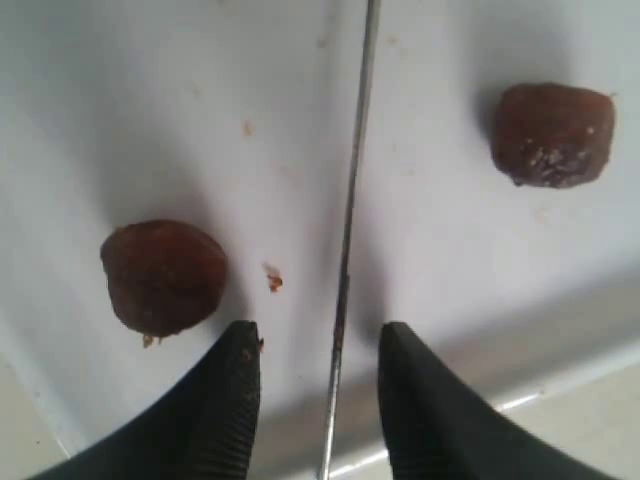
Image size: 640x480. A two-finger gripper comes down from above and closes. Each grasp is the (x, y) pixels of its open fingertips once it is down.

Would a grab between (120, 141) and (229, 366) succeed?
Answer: Yes

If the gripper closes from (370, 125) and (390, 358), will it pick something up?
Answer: No

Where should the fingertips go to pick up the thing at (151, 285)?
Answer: [[83, 191], [257, 322]]

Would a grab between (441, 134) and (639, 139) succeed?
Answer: Yes

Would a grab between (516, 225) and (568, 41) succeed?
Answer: Yes

